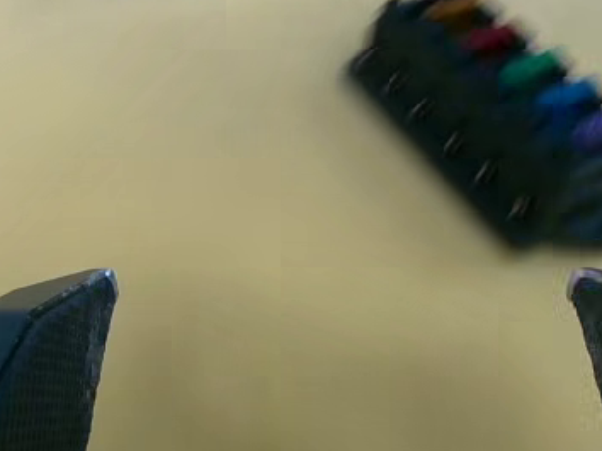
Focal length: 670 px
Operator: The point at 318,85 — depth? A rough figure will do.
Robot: Approximately 245 millimetres
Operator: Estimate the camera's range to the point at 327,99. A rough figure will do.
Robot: Approximately 240 millimetres
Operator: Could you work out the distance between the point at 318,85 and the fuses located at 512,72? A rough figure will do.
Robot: Approximately 75 millimetres
